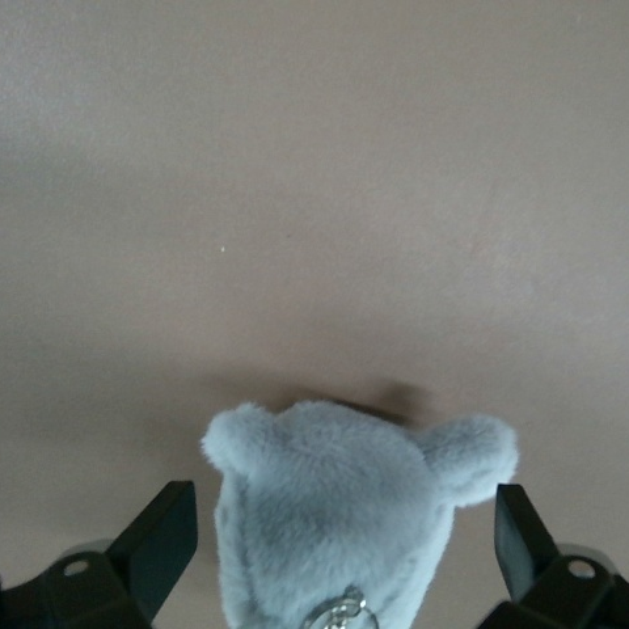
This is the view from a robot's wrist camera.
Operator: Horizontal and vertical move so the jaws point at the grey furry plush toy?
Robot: Shift 0.1 cm left and 0.9 cm up.
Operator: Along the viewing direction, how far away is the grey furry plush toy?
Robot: Roughly 14.9 cm.
